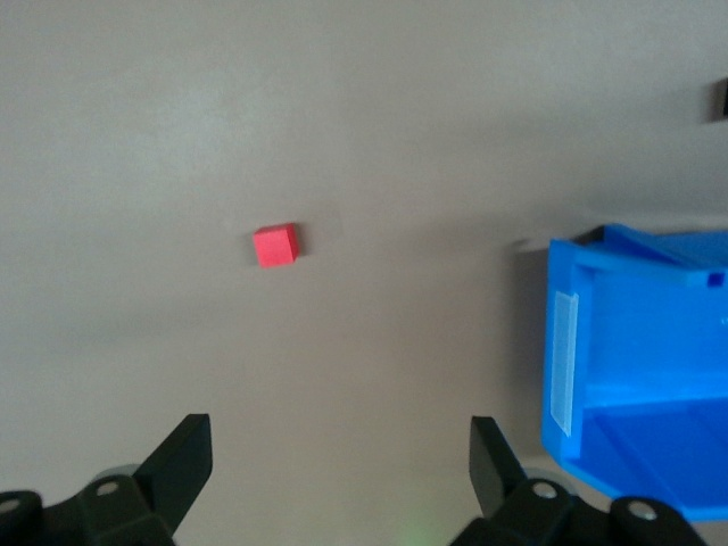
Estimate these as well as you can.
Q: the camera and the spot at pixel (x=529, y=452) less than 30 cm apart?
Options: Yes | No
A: No
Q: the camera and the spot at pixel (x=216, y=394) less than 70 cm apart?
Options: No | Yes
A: Yes
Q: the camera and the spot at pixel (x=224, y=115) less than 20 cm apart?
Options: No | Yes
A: No
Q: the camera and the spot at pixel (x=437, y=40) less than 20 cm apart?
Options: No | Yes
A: No
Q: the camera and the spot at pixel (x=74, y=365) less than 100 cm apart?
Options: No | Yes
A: Yes
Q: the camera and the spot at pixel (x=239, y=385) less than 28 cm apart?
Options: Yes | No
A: No
